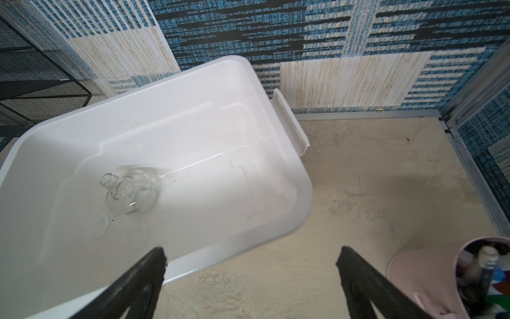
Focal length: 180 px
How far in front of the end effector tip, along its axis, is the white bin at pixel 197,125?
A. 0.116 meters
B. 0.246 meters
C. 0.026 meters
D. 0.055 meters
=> B. 0.246 meters
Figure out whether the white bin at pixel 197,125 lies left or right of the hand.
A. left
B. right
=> A. left
